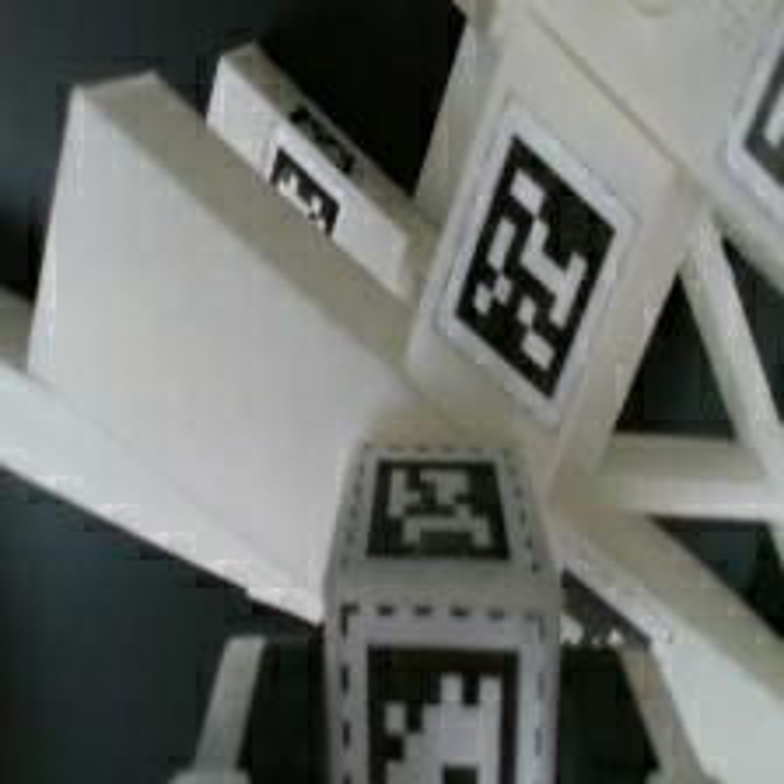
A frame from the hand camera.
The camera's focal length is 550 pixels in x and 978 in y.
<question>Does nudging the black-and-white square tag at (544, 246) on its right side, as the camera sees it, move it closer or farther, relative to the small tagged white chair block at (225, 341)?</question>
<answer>closer</answer>
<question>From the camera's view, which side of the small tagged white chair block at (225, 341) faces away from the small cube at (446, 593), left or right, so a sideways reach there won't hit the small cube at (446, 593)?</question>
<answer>left</answer>
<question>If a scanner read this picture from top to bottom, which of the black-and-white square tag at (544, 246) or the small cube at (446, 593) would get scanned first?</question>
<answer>the black-and-white square tag</answer>
